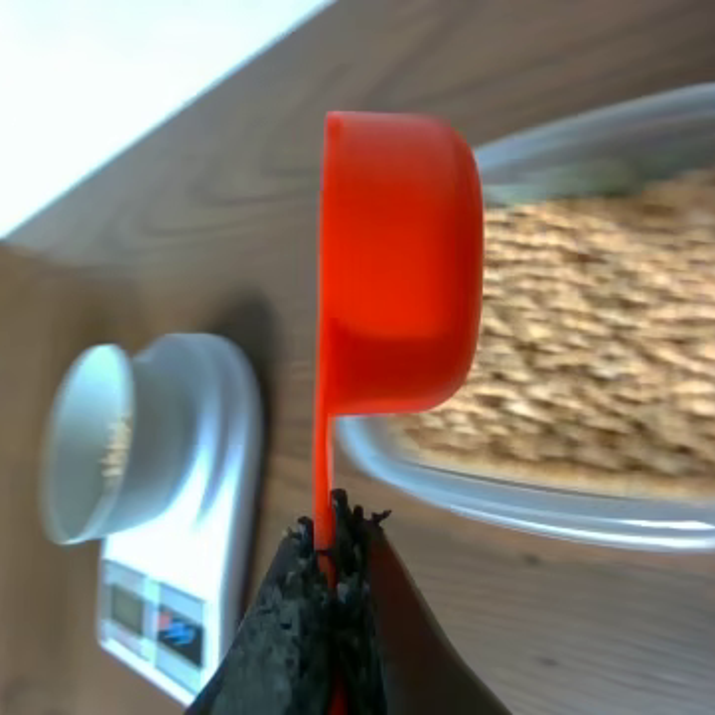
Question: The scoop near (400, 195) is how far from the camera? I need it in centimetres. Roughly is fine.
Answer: 11

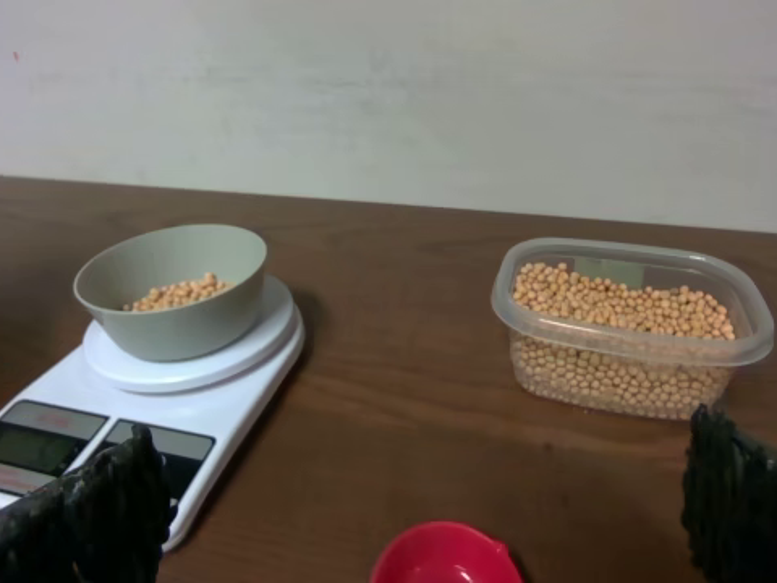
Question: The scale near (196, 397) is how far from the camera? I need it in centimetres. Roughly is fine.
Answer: 32

